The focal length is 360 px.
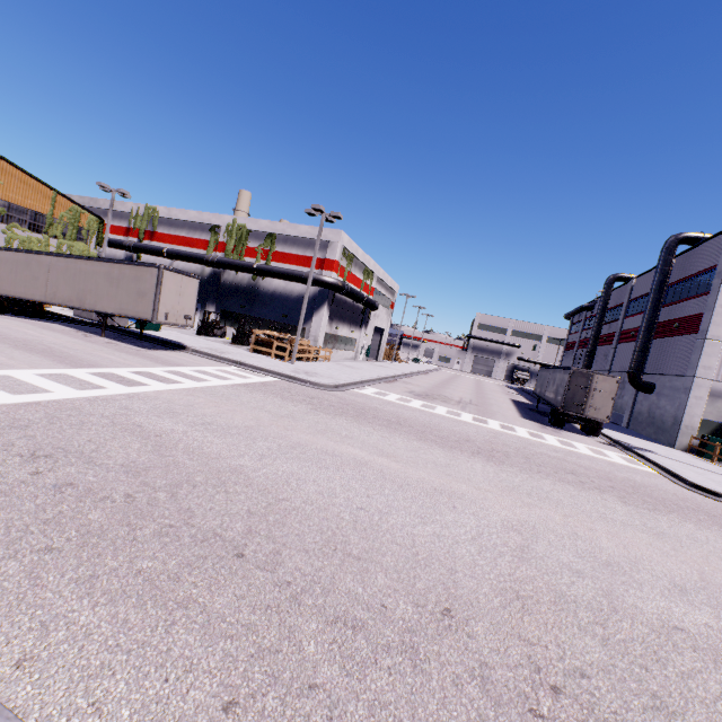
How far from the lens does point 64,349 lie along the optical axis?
14.0m

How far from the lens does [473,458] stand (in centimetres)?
1141

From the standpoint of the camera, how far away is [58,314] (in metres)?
25.0

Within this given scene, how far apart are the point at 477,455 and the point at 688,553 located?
536 centimetres

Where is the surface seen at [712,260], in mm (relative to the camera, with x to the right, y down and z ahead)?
(24275, -6975, 24938)

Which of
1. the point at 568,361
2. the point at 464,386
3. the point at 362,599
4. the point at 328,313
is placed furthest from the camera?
the point at 568,361

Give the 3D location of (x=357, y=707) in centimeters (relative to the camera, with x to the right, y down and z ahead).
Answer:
(-3, 285, 296)

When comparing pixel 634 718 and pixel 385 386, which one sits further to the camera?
pixel 385 386

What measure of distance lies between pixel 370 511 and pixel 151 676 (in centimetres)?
398

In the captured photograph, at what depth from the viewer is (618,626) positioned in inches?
187

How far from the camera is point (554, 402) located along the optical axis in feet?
81.3

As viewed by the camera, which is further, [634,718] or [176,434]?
[176,434]

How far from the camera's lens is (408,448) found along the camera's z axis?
1093 cm

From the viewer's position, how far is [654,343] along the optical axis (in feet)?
99.3

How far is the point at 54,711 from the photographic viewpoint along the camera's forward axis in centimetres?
249

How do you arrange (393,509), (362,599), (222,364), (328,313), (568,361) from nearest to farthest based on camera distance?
(362,599) → (393,509) → (222,364) → (328,313) → (568,361)

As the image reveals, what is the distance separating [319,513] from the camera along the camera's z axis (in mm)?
5922

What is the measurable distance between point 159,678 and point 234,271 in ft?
111

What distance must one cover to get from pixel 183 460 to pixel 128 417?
2.60 m

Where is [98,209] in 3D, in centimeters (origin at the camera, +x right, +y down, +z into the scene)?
(-2790, -1614, 3841)

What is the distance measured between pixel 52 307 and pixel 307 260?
19.5 m

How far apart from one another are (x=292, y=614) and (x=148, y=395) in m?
8.71

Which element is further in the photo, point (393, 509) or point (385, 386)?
point (385, 386)
